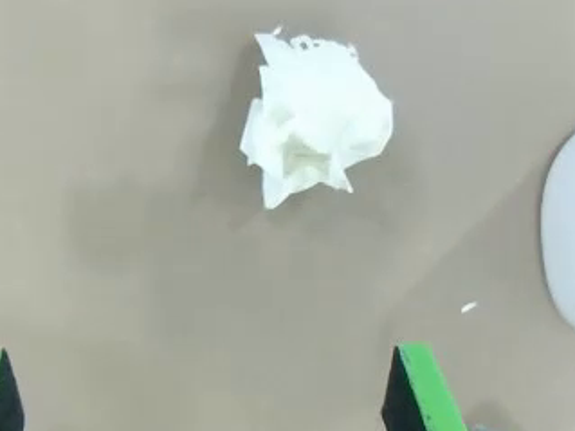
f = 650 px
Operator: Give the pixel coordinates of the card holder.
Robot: I can't find the card holder in this picture.
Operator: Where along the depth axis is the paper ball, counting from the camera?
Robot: 30.3 cm
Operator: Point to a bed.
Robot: I don't see any bed in this image.
